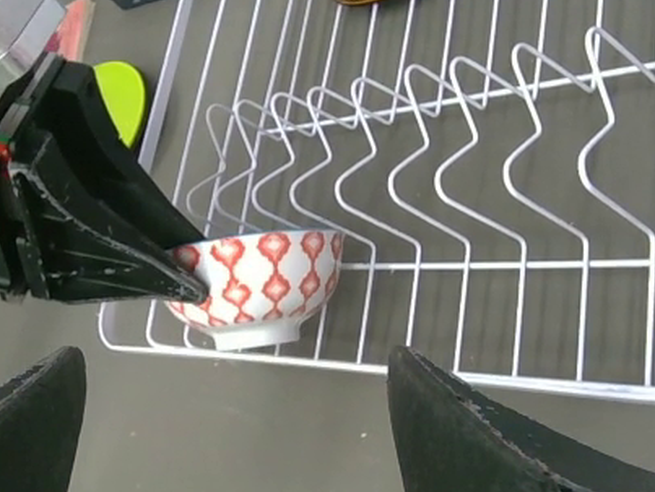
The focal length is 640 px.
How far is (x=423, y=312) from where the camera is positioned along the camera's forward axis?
39.2 cm

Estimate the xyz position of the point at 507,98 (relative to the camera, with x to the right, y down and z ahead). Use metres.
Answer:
(0.110, -0.091, 0.413)

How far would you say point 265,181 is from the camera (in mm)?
488

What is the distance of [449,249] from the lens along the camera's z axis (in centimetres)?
39.7

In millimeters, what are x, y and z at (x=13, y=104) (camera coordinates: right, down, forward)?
(-130, -59, 252)

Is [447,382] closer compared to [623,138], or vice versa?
[447,382]

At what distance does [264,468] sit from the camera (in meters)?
0.409

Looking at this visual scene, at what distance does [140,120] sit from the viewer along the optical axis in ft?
1.882

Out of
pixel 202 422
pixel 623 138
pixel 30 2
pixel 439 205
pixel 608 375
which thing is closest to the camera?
pixel 30 2

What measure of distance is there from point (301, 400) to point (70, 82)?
0.800ft

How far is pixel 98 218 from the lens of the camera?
0.900 feet

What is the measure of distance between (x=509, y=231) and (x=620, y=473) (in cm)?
30.6

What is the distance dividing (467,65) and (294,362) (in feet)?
0.734

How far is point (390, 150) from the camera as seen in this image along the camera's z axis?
0.444m

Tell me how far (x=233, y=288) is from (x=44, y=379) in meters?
0.206

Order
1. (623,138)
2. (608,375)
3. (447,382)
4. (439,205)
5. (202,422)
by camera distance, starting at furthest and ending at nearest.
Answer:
(202,422) → (439,205) → (623,138) → (608,375) → (447,382)

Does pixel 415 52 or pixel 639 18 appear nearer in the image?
pixel 639 18

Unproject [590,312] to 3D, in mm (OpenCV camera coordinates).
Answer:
(136, 35, 346)

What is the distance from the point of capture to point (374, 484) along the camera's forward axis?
371mm

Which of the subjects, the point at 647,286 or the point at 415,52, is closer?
the point at 647,286

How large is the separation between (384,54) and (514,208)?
15.9cm

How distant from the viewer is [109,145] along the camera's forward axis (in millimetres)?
290

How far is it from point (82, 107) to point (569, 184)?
0.265 m
